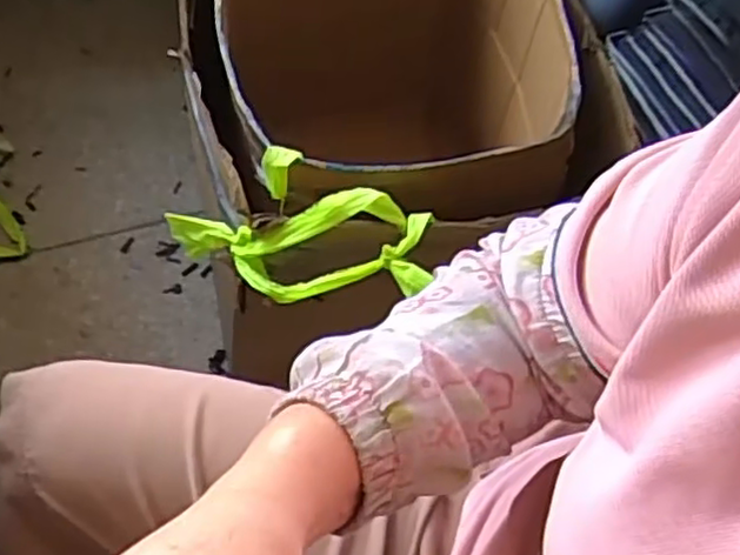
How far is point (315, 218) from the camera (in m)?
0.79
